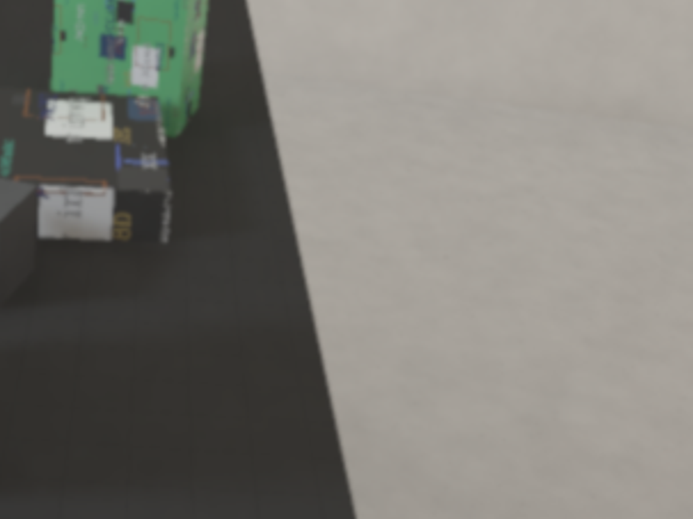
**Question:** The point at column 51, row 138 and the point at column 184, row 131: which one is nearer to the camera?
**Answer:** the point at column 51, row 138

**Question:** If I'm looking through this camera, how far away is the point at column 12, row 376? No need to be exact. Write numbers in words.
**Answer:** fifty-eight centimetres

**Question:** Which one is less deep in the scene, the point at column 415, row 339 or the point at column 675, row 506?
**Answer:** the point at column 675, row 506

